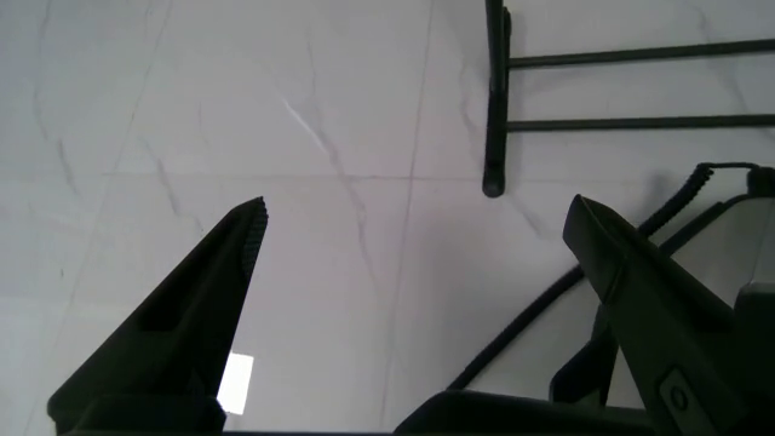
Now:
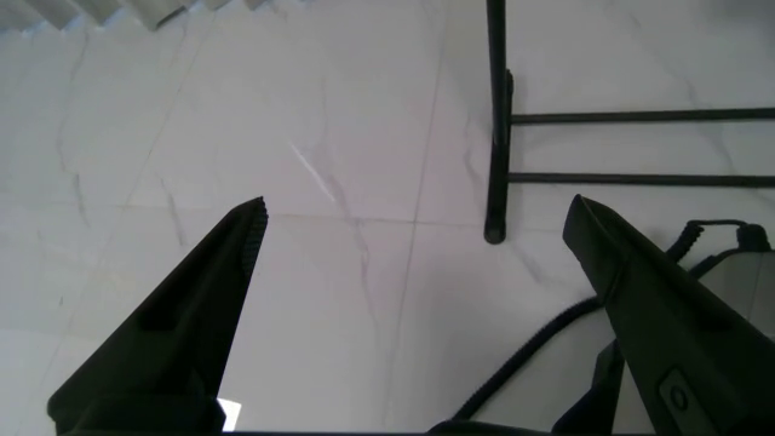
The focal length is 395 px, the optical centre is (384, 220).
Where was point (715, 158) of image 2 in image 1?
[725, 96]
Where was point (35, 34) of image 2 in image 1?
out of view
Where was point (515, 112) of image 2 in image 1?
[513, 55]
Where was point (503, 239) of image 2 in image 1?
[502, 192]
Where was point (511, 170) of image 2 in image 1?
[510, 118]
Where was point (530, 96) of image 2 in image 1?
[529, 34]
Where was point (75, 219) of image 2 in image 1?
[64, 190]
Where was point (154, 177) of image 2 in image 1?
[140, 142]
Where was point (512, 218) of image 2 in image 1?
[512, 169]
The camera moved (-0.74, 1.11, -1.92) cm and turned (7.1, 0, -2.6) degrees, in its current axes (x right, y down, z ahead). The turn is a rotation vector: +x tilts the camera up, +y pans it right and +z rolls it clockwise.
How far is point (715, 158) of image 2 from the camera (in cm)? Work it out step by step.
Same point in image 1: (725, 96)
Lens distortion: small
Without the rotation = (725, 96) rotated by (-7.1, 0, 2.6) degrees = (720, 163)
Shift in x = 720 − 715 = 5 px, too small to triangulate
Depth by eye ≈ 69.8 cm
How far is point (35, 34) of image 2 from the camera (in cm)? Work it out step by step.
Same point in image 1: out of view, so can't triangulate
Depth by eye ≈ 146.7 cm
